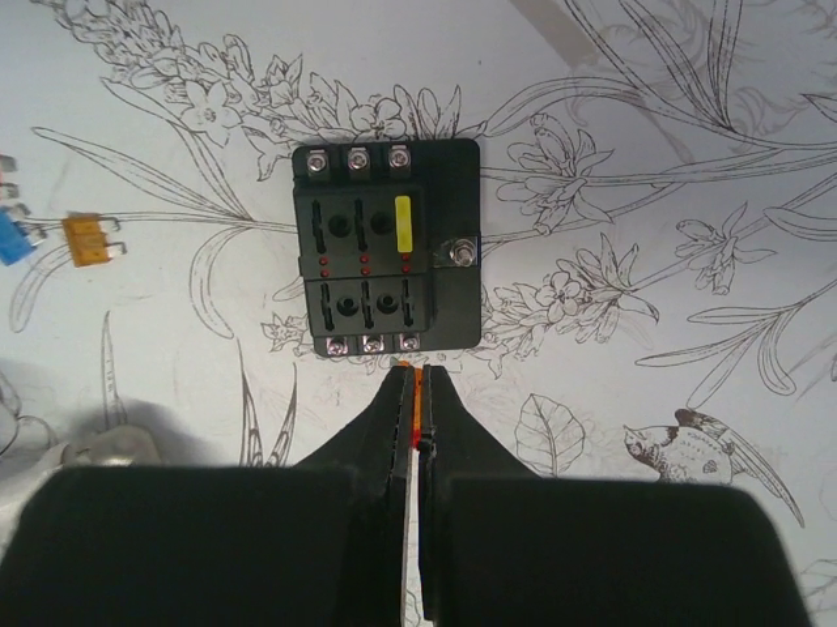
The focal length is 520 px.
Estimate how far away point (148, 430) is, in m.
0.231
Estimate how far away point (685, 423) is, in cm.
24.6
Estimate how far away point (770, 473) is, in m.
0.259
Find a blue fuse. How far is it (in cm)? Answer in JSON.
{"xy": [18, 241], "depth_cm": 19.7}
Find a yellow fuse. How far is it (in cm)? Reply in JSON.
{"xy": [402, 201], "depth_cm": 17.6}
